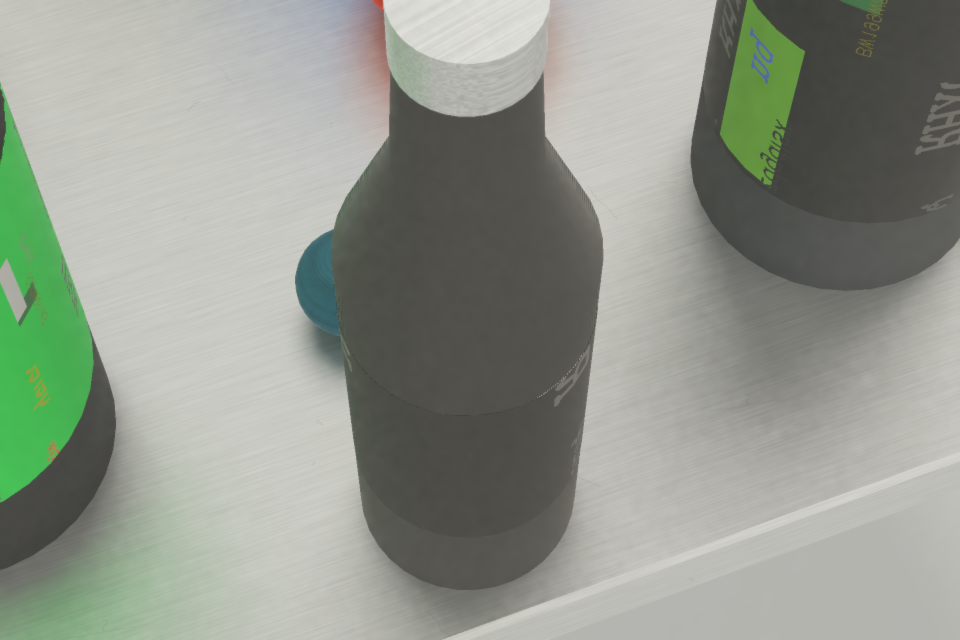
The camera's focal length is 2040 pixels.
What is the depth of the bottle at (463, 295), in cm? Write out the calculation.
Physical size ≈ 5.7 cm
Edge pixels: (336, 295), (598, 295)
Size in the image = 598 - 336 = 262 px
Depth = focal length × physical size / size in the image = 2040 × 5.7 / 262 = 44.4 cm
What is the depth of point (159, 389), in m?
0.584
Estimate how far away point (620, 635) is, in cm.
135.7
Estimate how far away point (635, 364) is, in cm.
58.8
